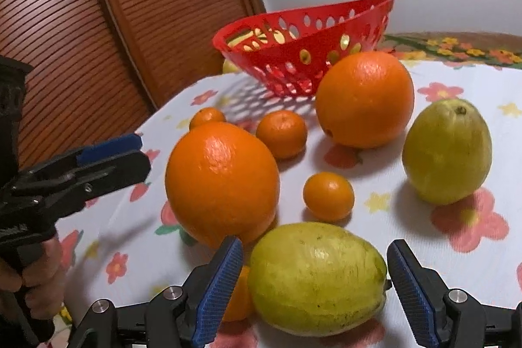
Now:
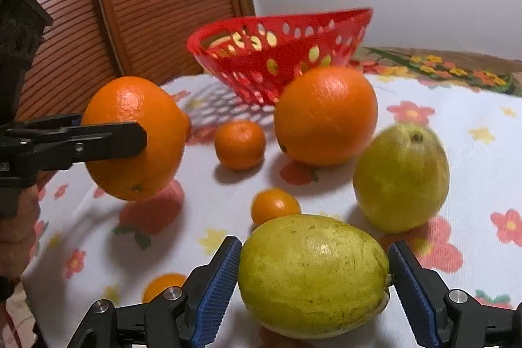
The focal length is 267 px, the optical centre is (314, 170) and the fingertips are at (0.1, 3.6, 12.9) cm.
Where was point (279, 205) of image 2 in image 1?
[333, 186]
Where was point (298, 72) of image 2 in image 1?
[327, 62]
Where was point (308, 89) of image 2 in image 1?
[349, 74]
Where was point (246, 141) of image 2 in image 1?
[289, 129]
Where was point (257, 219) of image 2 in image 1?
[312, 203]
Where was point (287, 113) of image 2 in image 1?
[331, 99]
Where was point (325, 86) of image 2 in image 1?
[364, 70]
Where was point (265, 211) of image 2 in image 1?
[320, 194]
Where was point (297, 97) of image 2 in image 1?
[339, 83]
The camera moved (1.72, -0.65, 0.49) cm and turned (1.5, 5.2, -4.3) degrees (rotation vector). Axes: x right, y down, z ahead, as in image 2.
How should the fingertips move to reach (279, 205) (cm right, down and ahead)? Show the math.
Same point in image 1: (333, 186)
Lens distortion: small
With the camera's turn undone = (333, 186) rotated by (-1.5, -5.2, 4.3) degrees = (307, 193)
Shift in x = 307 - 279 = 28 px
Pixels from centre = 307 - 314 = -7 px
Depth = (focal length × move right - pixels from centre × move ahead) / shift = (267 × 1.72 - (-7) × 0.49) / 28 = (459.24 - (-3.43)) / 28 = 462.67 / 28 = 16.5 cm
Right of the camera = (x - centre x) × depth / focal length = (279 - 314) × 16.5 / 267 = -2.2 cm
Down from the camera = (y - centre y) × depth / focal length = (205 - 170) × 16.5 / 267 = 2.2 cm
Offset = (right, down, depth) - fingertips = (-2.2, 2.2, 16.5) - (0.1, 3.6, 12.9) = (-2.3, -1.4, 3.6) cm
Is that point where the fingertips would close? no
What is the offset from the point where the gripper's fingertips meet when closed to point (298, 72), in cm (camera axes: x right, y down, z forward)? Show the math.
Same point in image 1: (327, 62)
Lens distortion: too large to triangulate
Depth by eye ≈ 25.5 cm
Right of the camera ≈ -1.6 cm
Down from the camera ≈ -9.8 cm
Offset = (right, down, depth) - fingertips = (-1.6, -9.8, 25.5) - (0.1, 3.6, 12.9) = (-1.7, -13.4, 12.6) cm
Is that point where the fingertips would close? no
